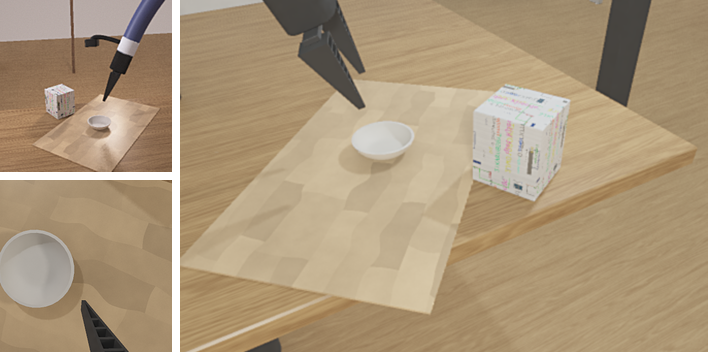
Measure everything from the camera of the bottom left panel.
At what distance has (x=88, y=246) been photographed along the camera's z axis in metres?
0.26

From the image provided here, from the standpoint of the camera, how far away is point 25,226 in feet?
0.83

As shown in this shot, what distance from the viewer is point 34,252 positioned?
0.827 feet

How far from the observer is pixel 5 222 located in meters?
0.25

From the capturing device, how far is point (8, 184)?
24.7cm

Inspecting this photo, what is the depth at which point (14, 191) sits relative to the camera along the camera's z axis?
0.25 m
